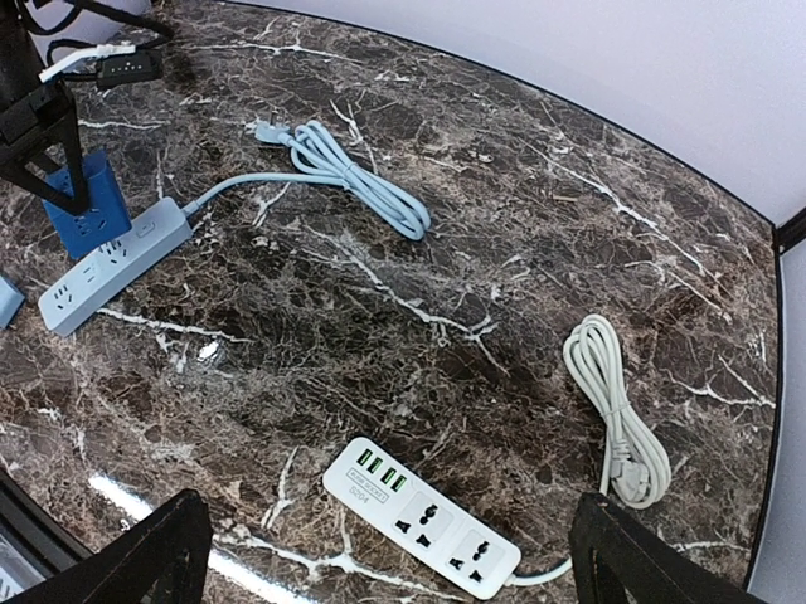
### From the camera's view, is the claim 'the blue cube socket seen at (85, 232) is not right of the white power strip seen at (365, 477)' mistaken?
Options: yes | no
no

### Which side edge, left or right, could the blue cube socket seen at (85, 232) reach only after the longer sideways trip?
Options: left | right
right

